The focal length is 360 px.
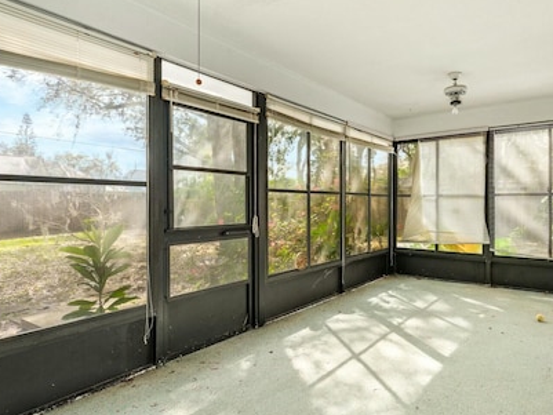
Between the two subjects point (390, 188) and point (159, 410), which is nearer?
point (159, 410)

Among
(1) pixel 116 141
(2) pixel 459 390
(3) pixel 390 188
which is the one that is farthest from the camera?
(3) pixel 390 188

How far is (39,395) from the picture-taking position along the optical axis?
2.35 metres

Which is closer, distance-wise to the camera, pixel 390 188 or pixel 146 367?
pixel 146 367

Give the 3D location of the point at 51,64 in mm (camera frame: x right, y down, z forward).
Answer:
(-1286, -843, 2374)

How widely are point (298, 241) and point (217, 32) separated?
2.23m

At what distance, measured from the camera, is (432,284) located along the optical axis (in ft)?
16.5

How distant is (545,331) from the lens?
3007 millimetres

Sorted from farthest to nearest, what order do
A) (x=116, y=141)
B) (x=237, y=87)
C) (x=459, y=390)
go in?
(x=237, y=87)
(x=116, y=141)
(x=459, y=390)

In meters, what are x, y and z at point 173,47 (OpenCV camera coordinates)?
(-0.76, -1.24, 2.97)

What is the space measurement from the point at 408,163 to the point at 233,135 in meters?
3.47

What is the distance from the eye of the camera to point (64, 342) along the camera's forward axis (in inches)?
96.4

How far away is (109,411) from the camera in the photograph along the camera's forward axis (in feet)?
7.47

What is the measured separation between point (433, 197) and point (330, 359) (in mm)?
3613

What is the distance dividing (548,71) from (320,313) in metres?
3.60

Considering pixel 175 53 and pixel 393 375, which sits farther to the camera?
pixel 175 53

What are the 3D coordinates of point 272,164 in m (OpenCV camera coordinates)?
(-0.01, -0.44, 3.81)

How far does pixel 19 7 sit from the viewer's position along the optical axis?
7.44ft

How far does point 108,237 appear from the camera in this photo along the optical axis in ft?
8.69

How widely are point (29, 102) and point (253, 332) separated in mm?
2444

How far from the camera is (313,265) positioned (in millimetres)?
4309

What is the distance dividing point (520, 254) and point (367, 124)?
2.86 metres

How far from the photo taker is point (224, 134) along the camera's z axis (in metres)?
3.34
